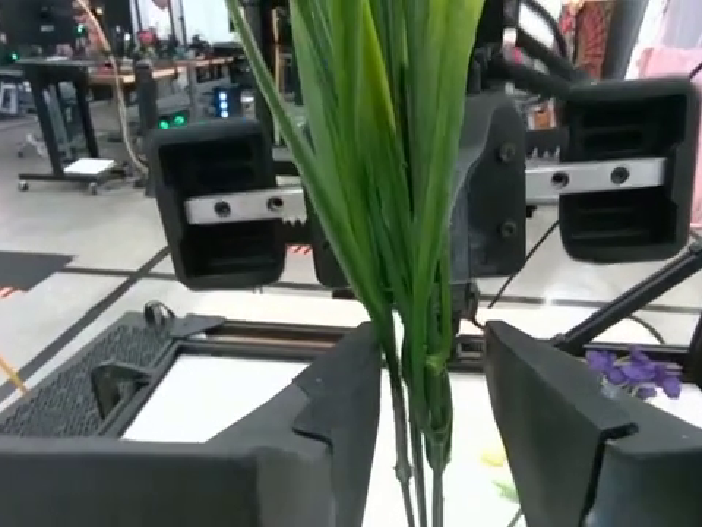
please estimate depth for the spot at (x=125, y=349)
Around 1133 mm.
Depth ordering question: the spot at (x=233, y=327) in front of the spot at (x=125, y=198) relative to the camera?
Yes
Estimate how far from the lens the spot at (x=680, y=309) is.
I'd estimate 2365 mm.
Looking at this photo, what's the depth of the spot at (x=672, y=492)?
It's roughly 43 mm from the lens.
